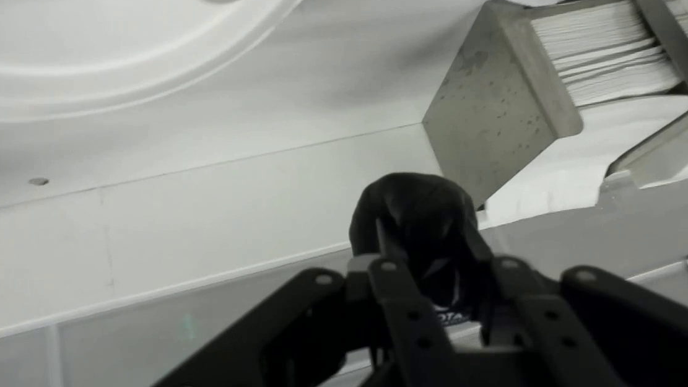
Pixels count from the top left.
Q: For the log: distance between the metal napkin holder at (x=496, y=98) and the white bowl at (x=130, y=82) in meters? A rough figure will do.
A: 0.25 meters
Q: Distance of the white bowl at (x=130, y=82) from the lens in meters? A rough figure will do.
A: 0.15 meters
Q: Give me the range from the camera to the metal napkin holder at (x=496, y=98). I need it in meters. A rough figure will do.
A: 0.32 meters
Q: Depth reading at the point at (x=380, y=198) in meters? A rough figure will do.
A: 0.17 meters
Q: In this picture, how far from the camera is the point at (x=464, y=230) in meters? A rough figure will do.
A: 0.15 meters
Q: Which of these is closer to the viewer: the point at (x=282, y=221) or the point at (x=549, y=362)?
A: the point at (x=549, y=362)
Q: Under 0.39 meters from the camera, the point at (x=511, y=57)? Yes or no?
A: yes
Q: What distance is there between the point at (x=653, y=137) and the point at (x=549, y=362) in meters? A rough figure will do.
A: 0.33 meters
